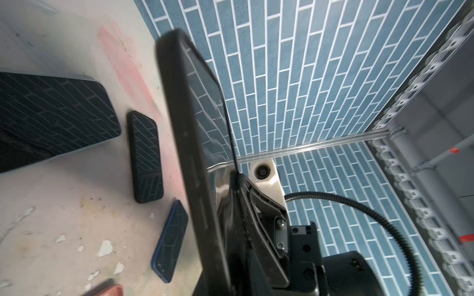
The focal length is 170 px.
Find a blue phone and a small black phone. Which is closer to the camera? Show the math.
Blue phone: at (170, 240), depth ~ 34.0 cm
Small black phone: at (145, 156), depth ~ 29.4 cm
Comparison: 29.4 < 34.0
Closer to the camera: small black phone
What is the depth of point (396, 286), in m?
0.632
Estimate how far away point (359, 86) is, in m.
0.656
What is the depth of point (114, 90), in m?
0.259
